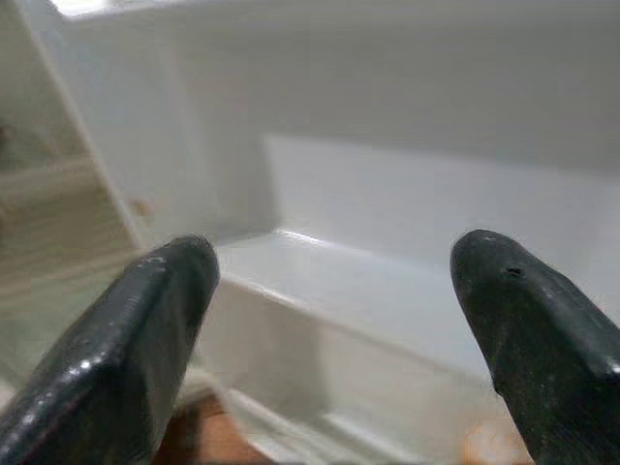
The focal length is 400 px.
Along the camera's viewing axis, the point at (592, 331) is 0.061 metres out.
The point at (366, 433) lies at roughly 0.499 metres from the camera.
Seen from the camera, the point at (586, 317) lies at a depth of 0.063 metres.
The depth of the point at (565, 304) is 0.065 metres.
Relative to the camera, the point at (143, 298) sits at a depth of 0.066 metres.
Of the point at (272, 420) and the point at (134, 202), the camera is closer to the point at (134, 202).
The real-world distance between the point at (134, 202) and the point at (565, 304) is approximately 0.328 metres.
